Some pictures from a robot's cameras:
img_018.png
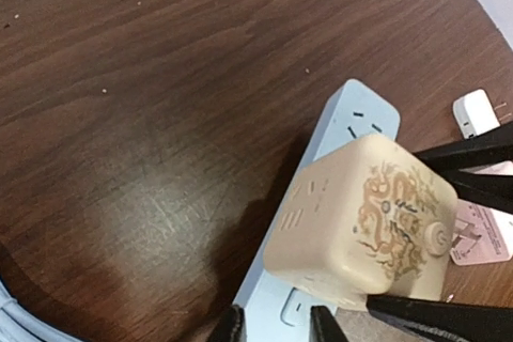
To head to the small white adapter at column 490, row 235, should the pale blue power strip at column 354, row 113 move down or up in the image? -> down
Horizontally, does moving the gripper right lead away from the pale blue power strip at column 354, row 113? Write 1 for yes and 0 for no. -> 0
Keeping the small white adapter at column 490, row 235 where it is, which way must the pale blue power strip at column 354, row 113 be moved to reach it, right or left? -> right
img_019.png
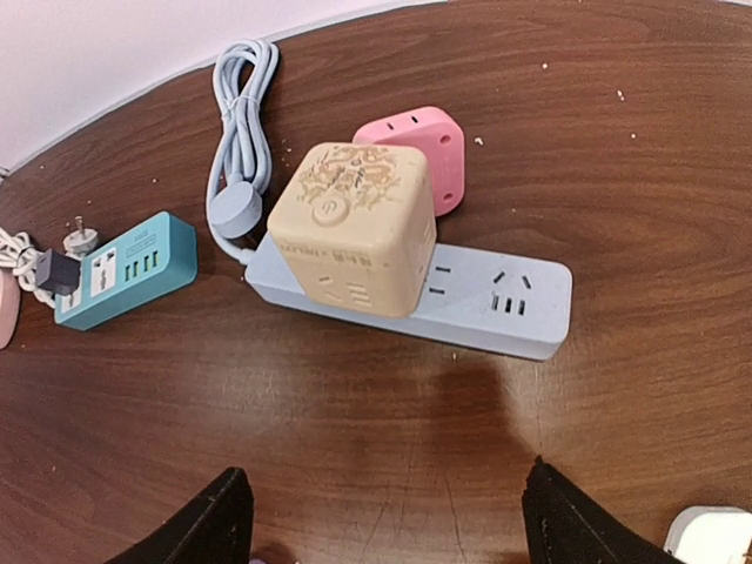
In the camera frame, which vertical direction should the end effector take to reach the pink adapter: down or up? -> up
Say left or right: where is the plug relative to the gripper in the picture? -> left
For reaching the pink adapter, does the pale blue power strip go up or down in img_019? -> up
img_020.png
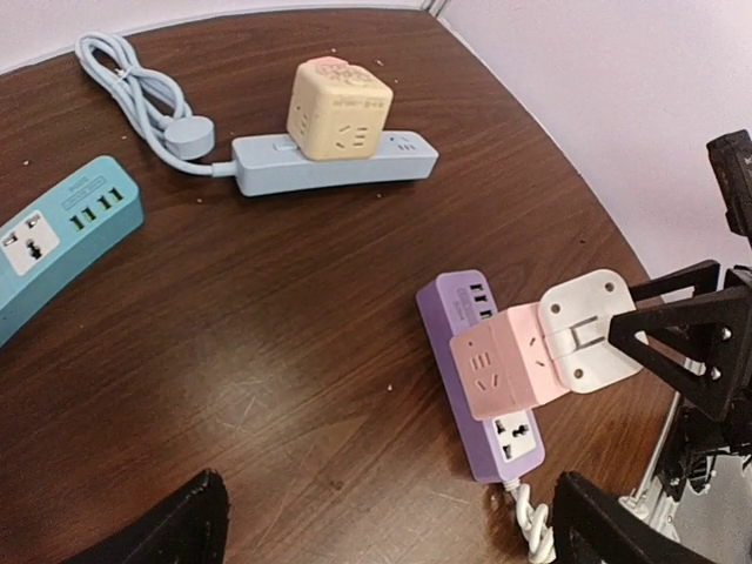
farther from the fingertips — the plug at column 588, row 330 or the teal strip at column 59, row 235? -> the teal strip
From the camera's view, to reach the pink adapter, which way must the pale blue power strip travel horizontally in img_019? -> right
